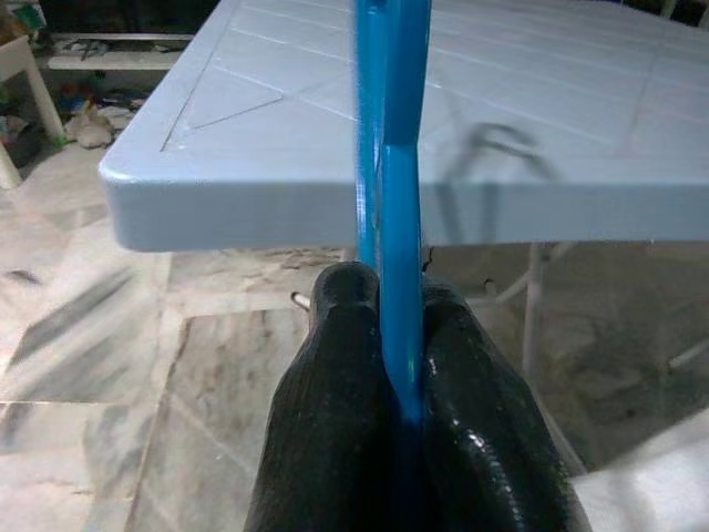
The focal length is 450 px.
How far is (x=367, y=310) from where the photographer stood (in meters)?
0.072

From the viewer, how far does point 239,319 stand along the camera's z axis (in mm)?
1114

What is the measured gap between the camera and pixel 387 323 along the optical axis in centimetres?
6.7

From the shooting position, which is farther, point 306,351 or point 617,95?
point 617,95

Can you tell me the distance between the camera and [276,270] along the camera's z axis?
125.7 cm

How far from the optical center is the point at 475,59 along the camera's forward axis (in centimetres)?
47.2

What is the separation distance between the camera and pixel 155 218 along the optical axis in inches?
8.94

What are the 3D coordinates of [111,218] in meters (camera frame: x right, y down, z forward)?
(-0.127, -0.023, 0.230)

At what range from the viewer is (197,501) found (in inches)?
31.18

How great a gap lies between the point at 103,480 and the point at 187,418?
0.562ft

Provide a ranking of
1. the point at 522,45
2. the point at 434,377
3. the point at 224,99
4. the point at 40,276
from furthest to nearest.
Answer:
the point at 40,276 > the point at 522,45 > the point at 224,99 > the point at 434,377

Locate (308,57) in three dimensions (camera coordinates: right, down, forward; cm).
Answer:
(-4.9, -20.0, 43.6)

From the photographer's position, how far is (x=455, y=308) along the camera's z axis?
71mm

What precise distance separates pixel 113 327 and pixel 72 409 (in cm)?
21.9

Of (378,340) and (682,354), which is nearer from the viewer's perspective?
(378,340)

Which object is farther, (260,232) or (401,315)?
(260,232)

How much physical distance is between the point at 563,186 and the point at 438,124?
0.099 meters

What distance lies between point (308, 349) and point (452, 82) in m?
0.384

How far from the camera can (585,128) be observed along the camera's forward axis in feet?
1.092

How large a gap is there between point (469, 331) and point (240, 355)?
1027 millimetres

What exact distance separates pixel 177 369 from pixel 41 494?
1.017ft

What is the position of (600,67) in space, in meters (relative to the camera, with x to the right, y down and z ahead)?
(0.259, -0.211, 0.483)

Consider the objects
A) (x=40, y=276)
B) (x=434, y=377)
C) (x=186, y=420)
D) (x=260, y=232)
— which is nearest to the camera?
(x=434, y=377)
